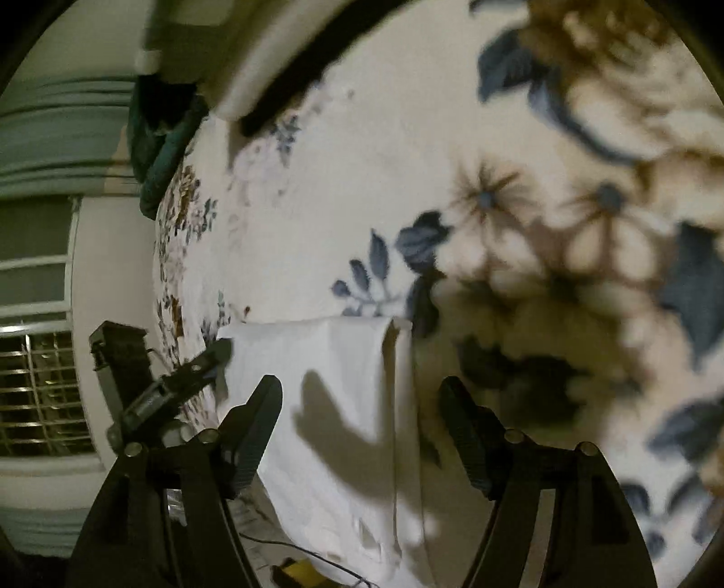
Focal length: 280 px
Pick the nearer of the spot at pixel x=138, y=258 and the spot at pixel x=429, y=401. Answer in a sentence. Pretty sure it's the spot at pixel x=429, y=401.
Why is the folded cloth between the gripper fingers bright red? The folded cloth isn't red; it is white.
The point at pixel x=159, y=145 — depth, in centimeters? Answer in a sentence. That's 60.8 cm.
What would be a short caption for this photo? Robot gripper over a folded cloth
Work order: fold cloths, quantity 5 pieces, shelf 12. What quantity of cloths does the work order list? 5 pieces
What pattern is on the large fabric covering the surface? It has a floral pattern with brownish flowers and dark blue-grey leaves on a cream background.
Are the camera and the spot at pixel x=300, y=262 less than 40 cm apart? Answer yes or no. Yes.
